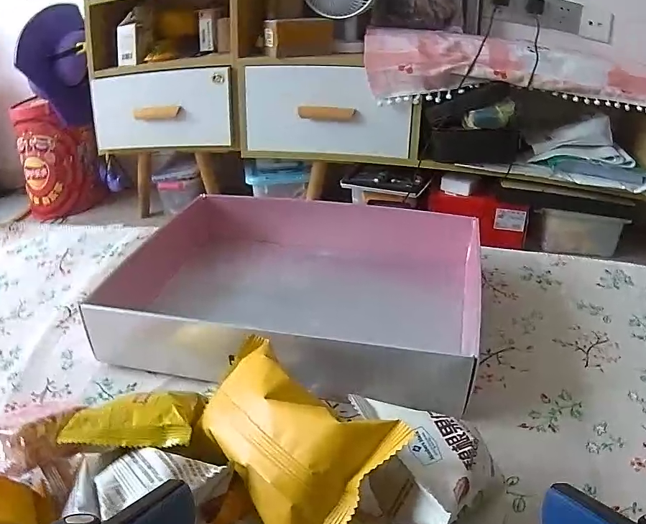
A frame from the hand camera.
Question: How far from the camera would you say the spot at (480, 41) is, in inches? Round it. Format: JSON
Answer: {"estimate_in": 42}

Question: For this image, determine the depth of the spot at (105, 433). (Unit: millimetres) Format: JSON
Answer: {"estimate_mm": 222}

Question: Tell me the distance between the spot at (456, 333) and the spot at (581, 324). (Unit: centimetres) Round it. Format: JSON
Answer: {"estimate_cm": 11}

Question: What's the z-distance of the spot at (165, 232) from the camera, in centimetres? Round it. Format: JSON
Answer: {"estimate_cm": 43}

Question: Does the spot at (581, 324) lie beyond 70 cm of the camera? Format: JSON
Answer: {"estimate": false}

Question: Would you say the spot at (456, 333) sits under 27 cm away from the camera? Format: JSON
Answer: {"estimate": false}

